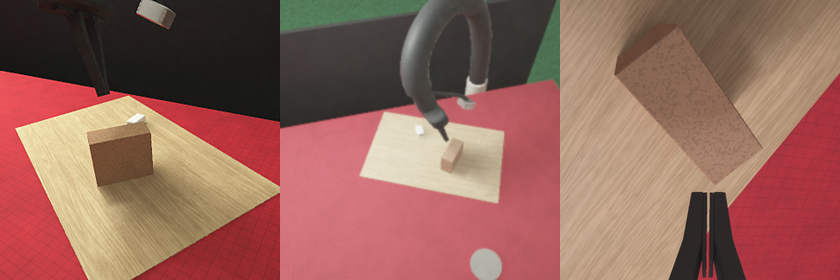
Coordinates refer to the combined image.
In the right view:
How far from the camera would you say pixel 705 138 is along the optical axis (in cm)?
18.1

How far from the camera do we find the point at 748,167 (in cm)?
30.4

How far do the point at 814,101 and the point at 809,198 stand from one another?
0.439 feet

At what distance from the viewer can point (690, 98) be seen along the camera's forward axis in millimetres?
168

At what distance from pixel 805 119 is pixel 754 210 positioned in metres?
0.125

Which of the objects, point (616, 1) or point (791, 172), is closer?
point (616, 1)

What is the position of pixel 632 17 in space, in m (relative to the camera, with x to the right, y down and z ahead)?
(-0.053, -0.096, 0.221)

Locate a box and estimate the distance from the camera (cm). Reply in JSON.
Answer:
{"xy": [686, 101], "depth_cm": 16.8}

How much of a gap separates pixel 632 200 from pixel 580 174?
5.6cm

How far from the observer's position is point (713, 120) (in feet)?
0.583

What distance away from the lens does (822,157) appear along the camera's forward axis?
0.328 m

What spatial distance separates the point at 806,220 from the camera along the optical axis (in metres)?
0.365

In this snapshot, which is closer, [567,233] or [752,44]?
[752,44]

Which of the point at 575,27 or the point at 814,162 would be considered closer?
the point at 575,27

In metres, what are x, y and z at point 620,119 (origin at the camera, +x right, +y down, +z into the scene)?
(-0.070, -0.018, 0.250)

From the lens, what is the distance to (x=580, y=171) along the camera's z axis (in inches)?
10.23

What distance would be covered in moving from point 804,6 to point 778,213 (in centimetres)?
23.9

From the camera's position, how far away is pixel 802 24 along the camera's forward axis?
0.255 meters
